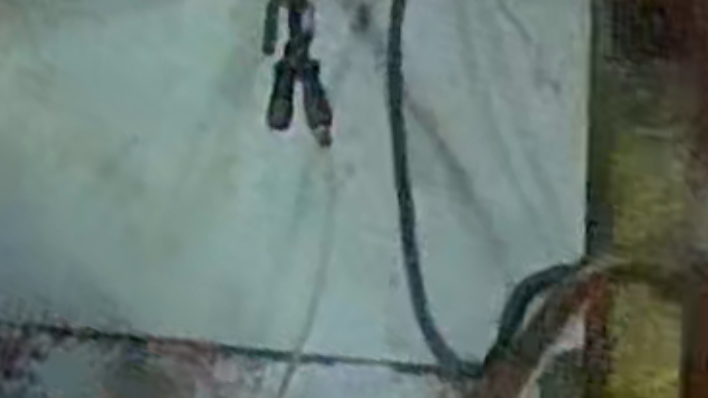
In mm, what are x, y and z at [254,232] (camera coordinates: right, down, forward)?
(-139, 48, 1942)

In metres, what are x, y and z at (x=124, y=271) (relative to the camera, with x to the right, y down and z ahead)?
(-0.333, 0.106, 2.022)

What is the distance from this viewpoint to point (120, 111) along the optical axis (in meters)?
1.900

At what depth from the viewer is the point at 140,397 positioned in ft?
6.795

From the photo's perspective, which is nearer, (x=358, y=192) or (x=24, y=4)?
(x=358, y=192)

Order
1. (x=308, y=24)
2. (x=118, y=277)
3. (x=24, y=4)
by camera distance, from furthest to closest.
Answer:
(x=118, y=277) > (x=24, y=4) > (x=308, y=24)

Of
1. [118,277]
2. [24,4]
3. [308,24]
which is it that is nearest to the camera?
[308,24]

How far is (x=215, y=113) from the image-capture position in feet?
6.150

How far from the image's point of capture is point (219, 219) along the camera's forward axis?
1.955m

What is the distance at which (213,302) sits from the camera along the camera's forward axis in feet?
6.568

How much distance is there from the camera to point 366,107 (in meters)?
1.567

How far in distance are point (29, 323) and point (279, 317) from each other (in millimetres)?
409

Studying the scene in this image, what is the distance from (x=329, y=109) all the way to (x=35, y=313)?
31.19 inches

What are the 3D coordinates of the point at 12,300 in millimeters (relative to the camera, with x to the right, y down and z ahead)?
(-525, 157, 2145)

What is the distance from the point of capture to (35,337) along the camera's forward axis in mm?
2143

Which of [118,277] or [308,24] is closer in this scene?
[308,24]

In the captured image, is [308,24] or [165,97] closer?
[308,24]

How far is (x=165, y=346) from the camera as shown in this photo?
6.712ft

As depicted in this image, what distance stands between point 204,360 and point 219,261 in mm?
152

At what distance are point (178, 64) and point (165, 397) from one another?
1.688 feet

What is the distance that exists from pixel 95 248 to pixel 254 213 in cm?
25.9

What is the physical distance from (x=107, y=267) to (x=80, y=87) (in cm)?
28.3

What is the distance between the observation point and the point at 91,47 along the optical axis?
187.3 centimetres
